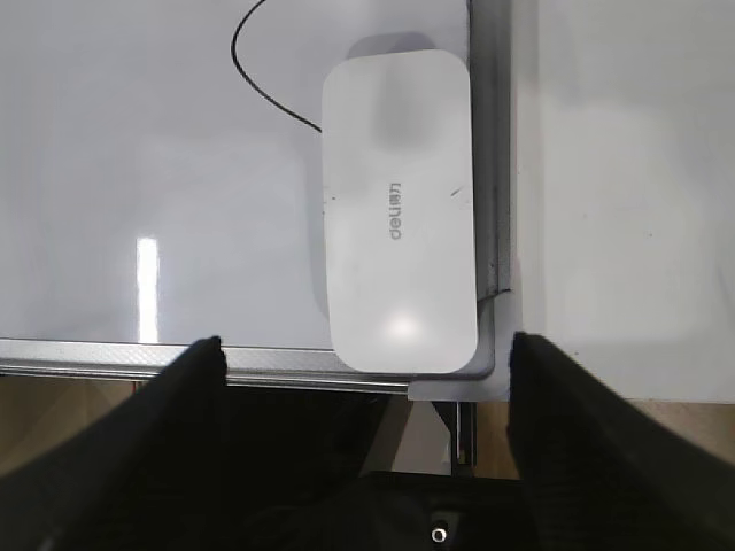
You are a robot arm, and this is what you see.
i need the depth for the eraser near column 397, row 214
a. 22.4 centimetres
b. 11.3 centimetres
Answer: a
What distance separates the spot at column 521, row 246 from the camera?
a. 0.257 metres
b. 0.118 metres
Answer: a
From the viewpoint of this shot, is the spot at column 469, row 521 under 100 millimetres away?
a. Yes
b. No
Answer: b
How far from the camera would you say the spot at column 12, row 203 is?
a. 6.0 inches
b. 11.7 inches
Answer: b
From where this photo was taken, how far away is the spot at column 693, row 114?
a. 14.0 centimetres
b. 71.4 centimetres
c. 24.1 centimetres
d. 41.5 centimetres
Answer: c
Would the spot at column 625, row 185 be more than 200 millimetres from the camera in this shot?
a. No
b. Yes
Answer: b
